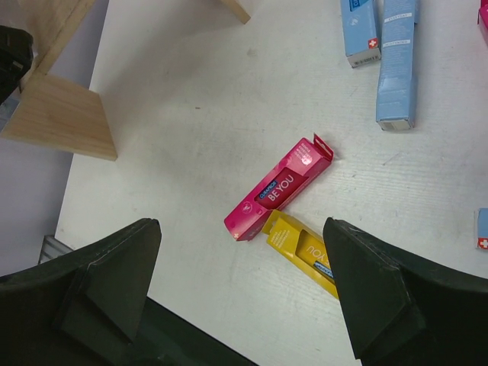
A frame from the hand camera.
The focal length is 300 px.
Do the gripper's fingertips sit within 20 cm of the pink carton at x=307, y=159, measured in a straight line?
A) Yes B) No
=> B)
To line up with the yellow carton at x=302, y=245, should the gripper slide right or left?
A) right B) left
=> A)
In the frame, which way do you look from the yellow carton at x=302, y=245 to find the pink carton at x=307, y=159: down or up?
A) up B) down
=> A)
